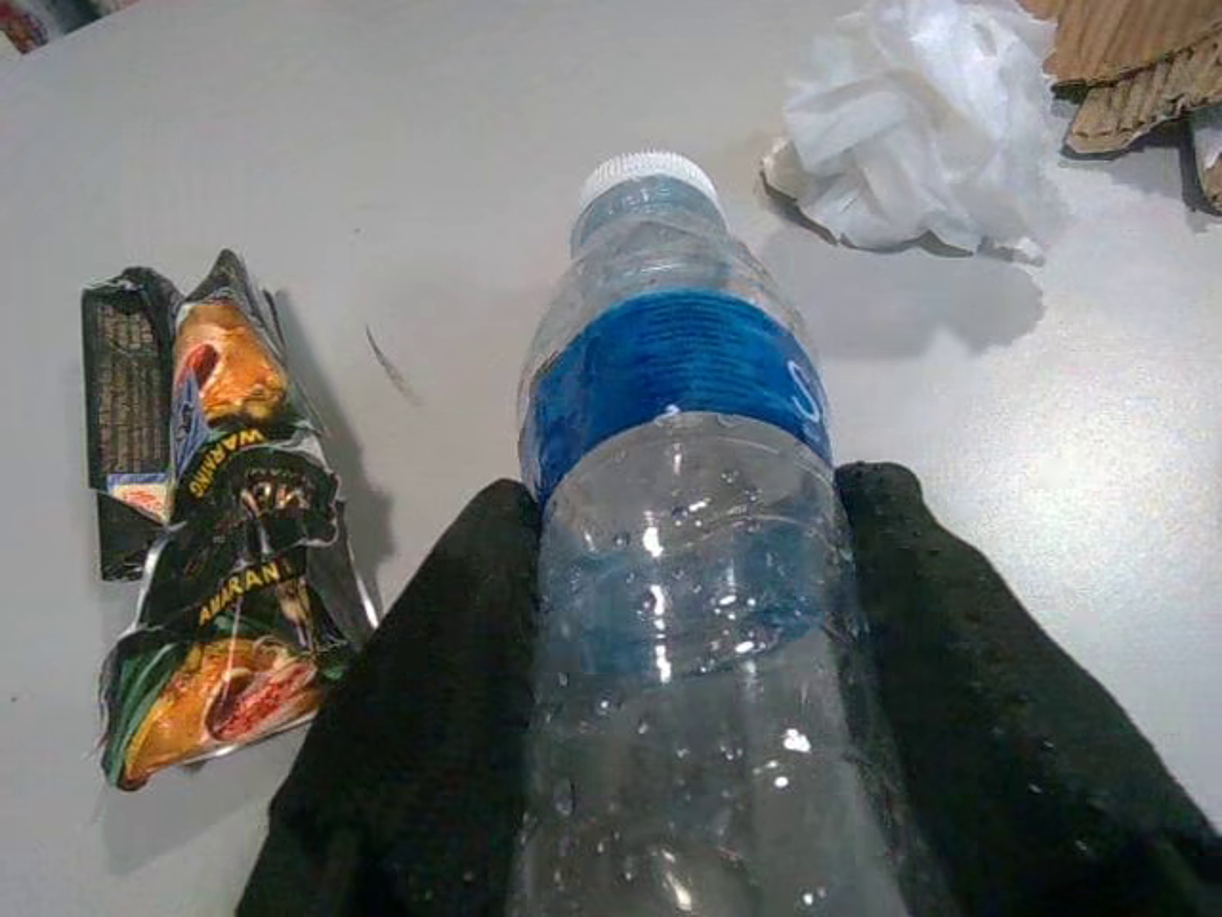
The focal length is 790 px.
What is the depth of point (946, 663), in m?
0.065
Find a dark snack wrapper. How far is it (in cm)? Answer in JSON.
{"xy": [256, 616], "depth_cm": 13.5}
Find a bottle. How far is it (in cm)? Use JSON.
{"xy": [711, 763], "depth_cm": 6.6}
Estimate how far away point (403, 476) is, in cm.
18.5
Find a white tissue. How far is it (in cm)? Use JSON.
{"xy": [919, 113], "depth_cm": 16.5}
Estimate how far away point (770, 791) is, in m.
0.065
